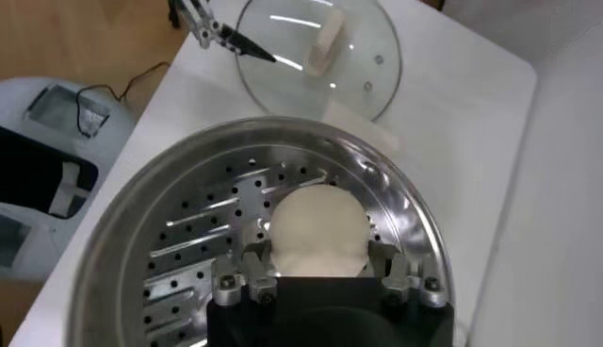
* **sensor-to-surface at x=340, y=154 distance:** 29.5cm.
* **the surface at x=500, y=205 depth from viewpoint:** 53.2cm.
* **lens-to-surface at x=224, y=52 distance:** 48.6cm.
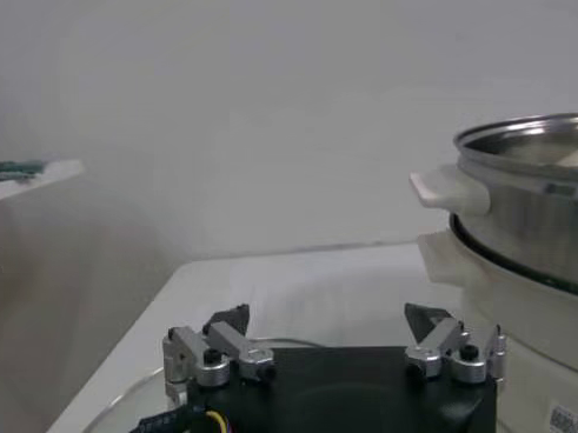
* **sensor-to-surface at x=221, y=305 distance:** 54.8cm.
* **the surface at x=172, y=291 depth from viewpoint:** 61.0cm.
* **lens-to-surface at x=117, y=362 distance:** 45.7cm.
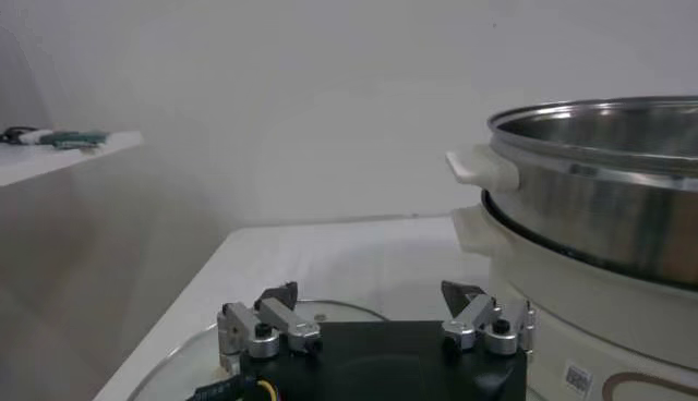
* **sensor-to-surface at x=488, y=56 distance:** 57.7cm.
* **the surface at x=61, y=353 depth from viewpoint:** 86.0cm.
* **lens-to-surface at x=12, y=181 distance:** 36.3cm.
